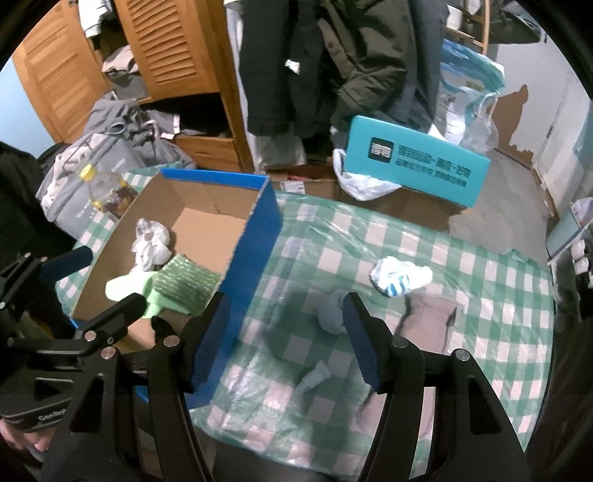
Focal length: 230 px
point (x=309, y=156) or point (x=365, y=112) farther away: Point (x=309, y=156).
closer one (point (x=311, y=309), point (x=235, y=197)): Point (x=311, y=309).
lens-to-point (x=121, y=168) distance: 53.7cm.
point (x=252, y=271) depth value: 29.5cm.
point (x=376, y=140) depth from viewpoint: 42.6cm.
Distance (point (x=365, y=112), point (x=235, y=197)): 32.1cm.
